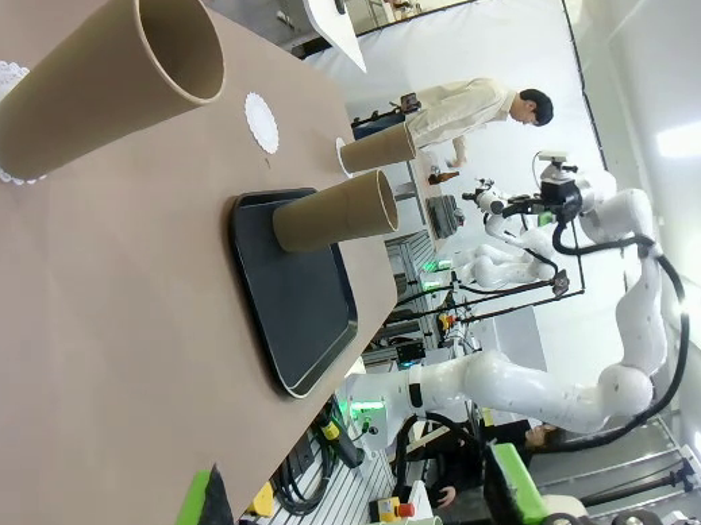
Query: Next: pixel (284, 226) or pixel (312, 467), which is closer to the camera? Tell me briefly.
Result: Pixel (284, 226), I think.
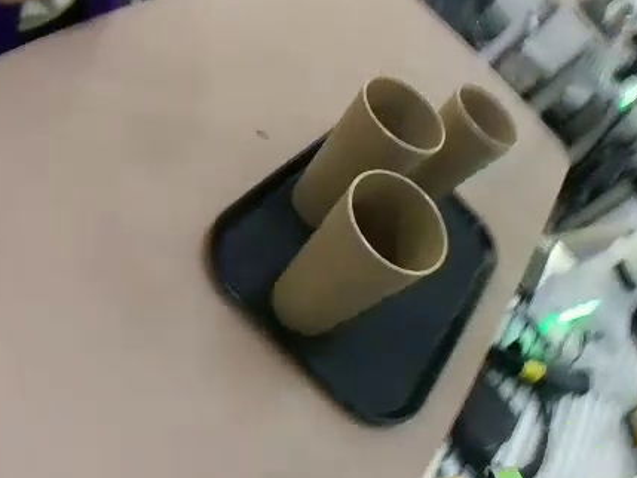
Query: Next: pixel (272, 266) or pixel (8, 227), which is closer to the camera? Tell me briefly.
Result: Pixel (8, 227), I think.
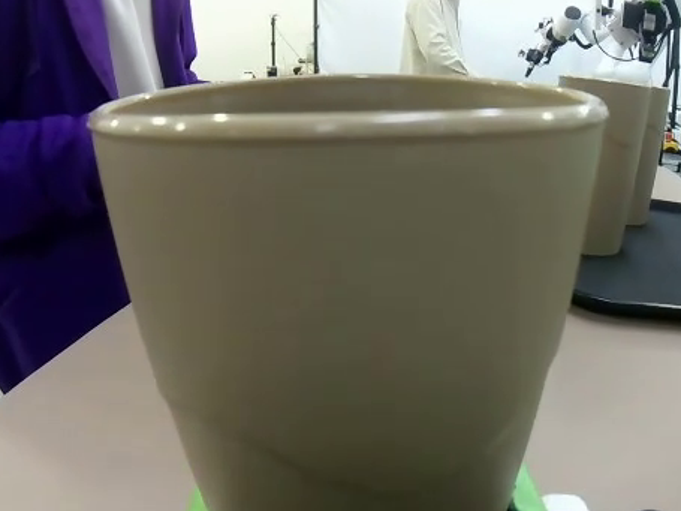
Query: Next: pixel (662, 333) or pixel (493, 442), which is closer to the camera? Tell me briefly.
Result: Pixel (493, 442), I think.
